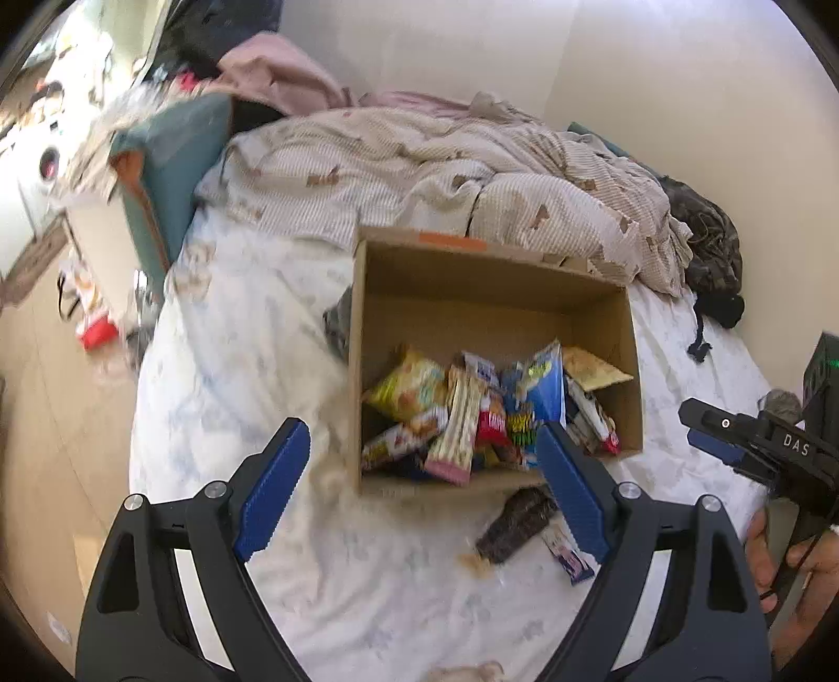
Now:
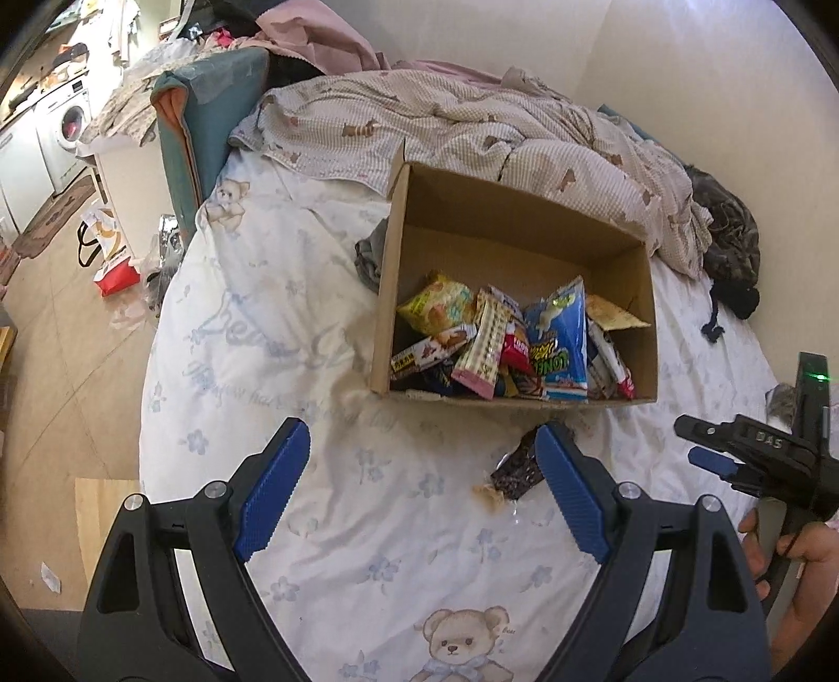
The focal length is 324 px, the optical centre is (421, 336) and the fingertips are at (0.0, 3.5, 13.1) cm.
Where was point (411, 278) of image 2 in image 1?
[380, 354]
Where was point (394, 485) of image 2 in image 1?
[380, 562]
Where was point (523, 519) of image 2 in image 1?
[510, 581]
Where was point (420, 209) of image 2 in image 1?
[382, 285]
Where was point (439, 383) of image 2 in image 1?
[415, 468]
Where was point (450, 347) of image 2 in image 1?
[422, 436]
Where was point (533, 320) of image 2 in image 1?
[509, 388]
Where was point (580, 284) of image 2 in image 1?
[557, 348]
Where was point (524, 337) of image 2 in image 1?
[500, 408]
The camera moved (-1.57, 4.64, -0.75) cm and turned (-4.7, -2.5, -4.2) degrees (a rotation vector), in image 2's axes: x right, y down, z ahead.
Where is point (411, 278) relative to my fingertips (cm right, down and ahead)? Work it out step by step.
In image 1: (380, 354)
Lens distortion: small
Corrected for the turn = (380, 354) rotated by (4.7, 2.5, 4.2) degrees = (394, 325)
Disparity in y = 325 - 278 = 47 px
Pixels from centre = 325 - 336 = -11 px
Depth = (focal length · move down - pixels from centre · move ahead) / disparity = (324 · 4.64 - (-11) · (-0.75)) / 47 = (1503.36 - 8.25) / 47 = 1495.11 / 47 = 31.8 cm
Right of the camera = (x - centre x) · depth / focal length = (411 - 421) · 31.8 / 324 = -1.0 cm
Down from the camera = (y - centre y) · depth / focal length = (278 - 336) · 31.8 / 324 = -5.7 cm
Offset = (right, down, depth) - fingertips = (-1.0, -5.7, 31.8) - (0.0, 3.5, 13.1) = (-1.0, -9.2, 18.7) cm
Between the fingers? no
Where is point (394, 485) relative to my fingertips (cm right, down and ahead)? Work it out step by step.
In image 1: (380, 562)
Lens distortion: too large to triangulate
Depth ≈ 24.8 cm
Right of the camera ≈ -2.2 cm
Down from the camera ≈ 12.3 cm
Offset = (right, down, depth) - fingertips = (-2.2, 12.3, 24.8) - (0.0, 3.5, 13.1) = (-2.2, 8.8, 11.7) cm
Between the fingers? no
